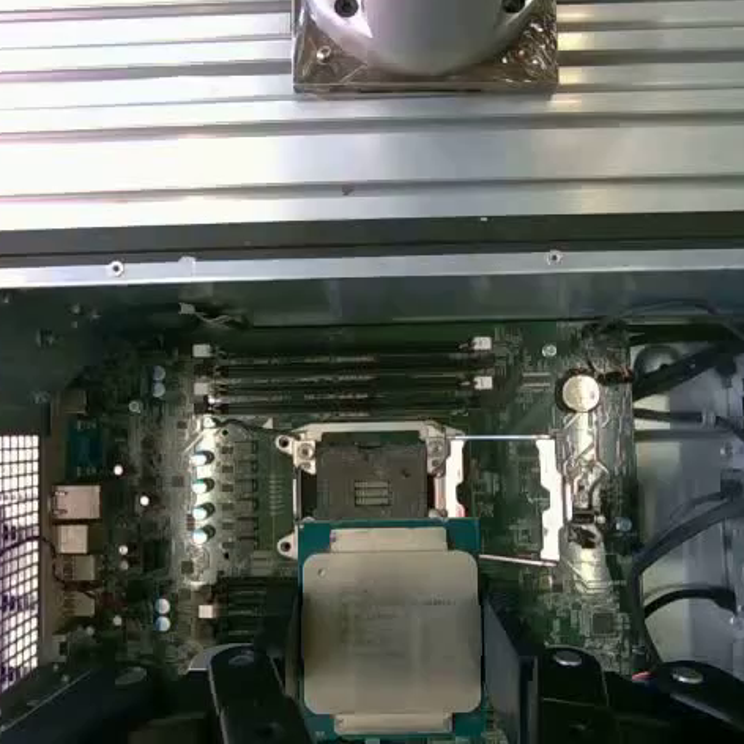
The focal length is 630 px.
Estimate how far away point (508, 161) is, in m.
0.377
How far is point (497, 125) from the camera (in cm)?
37.7
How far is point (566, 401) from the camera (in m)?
0.333
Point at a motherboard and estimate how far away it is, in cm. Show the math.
Pixel: (226, 435)
Edge pixels: (54, 497), (636, 497)
Size in the image = 636 - 54 = 582 px
Physical size ~ 30.1 cm
Depth = focal length * physical size / size in the image = 630 * 30.1 / 582 = 32.6 cm
